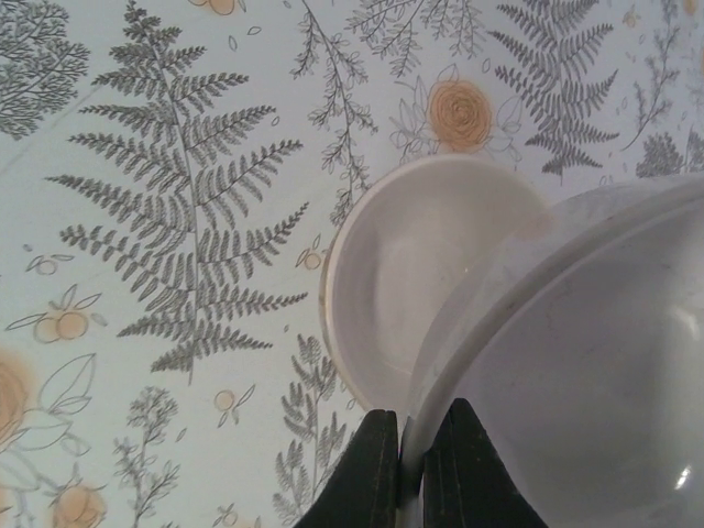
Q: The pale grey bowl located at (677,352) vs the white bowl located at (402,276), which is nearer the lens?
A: pale grey bowl
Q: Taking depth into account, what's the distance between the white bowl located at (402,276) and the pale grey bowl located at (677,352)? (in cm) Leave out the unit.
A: 12.7
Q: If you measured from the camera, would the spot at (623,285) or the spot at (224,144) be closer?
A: spot at (623,285)
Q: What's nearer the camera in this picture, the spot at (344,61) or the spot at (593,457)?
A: spot at (593,457)
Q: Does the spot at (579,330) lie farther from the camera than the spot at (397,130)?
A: No
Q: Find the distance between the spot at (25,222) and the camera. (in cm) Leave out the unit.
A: 19.4
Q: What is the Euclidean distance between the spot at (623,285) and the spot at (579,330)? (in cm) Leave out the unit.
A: 1.7
